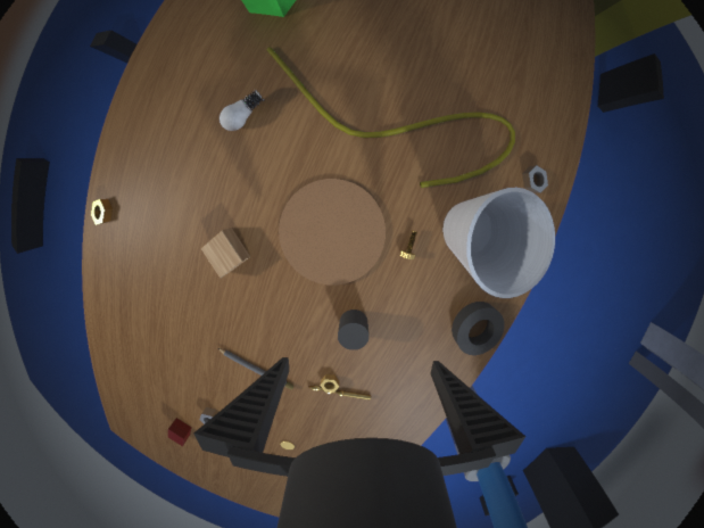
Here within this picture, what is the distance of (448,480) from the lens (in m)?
1.504

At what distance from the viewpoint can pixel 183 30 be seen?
0.189 m

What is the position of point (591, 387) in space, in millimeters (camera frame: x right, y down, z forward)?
(1889, 972, 1292)

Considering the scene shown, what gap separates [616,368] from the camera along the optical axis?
1259 millimetres

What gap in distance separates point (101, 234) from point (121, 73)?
159.7 centimetres

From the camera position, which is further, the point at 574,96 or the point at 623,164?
the point at 623,164

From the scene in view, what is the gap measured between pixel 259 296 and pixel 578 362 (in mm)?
1983

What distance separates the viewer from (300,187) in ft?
0.794

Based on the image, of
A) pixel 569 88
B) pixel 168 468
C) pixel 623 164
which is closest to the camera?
pixel 569 88

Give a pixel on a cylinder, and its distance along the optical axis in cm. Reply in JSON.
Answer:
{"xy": [353, 330], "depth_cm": 24.3}

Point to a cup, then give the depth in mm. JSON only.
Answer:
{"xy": [503, 240], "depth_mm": 225}

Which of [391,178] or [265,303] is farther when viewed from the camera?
[265,303]

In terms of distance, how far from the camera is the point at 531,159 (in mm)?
227

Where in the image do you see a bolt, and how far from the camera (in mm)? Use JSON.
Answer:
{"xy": [410, 247], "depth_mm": 245}

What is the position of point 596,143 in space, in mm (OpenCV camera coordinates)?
(1353, -655, 894)

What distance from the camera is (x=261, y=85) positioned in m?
0.216

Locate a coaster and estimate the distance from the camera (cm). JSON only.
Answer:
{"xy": [332, 231], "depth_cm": 24.8}

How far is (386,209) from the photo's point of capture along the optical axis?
0.807 ft

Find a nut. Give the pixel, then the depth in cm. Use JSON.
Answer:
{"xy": [330, 387], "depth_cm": 29.2}

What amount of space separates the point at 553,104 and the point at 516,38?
0.093 metres

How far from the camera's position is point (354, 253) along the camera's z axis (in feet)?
0.829

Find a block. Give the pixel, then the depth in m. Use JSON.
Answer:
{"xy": [225, 252], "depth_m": 0.236}

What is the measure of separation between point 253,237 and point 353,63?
206mm
